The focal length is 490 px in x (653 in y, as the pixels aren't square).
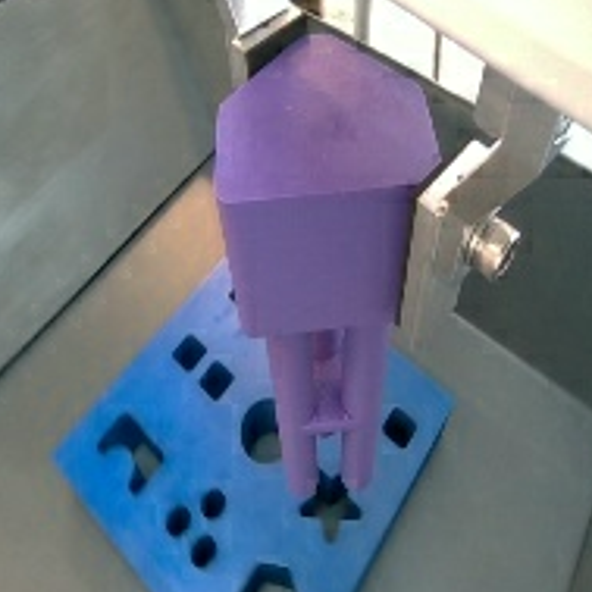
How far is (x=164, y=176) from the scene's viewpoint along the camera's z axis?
0.573 m

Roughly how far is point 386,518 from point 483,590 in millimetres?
99

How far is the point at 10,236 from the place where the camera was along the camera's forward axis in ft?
1.593

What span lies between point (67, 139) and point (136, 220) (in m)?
0.089

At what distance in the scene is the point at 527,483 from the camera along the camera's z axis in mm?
408

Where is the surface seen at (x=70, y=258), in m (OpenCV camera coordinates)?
(-0.230, -0.028, 0.513)

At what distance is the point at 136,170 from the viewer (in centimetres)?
55.5

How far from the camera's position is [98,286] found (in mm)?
522

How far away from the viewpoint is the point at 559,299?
16.35 inches

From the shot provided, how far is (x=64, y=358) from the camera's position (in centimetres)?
48.3

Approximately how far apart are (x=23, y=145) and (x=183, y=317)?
0.707 ft

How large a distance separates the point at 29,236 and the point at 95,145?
98 mm

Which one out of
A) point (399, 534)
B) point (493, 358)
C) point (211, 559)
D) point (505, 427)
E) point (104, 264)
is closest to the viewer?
point (211, 559)

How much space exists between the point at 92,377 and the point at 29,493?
0.300 ft

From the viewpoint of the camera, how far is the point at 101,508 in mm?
363

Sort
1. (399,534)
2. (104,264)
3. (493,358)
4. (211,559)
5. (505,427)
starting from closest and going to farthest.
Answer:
(211,559) < (399,534) < (505,427) < (493,358) < (104,264)

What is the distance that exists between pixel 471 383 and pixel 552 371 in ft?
0.255

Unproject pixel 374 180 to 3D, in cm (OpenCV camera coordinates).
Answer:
(1.7, -1.9, 10.7)

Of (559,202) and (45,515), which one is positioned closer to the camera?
(559,202)

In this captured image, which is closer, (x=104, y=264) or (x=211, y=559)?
(x=211, y=559)

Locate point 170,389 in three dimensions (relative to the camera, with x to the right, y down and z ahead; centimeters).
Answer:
(-10.3, 5.9, 40.6)

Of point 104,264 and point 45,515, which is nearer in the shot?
point 45,515

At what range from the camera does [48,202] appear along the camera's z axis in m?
0.505
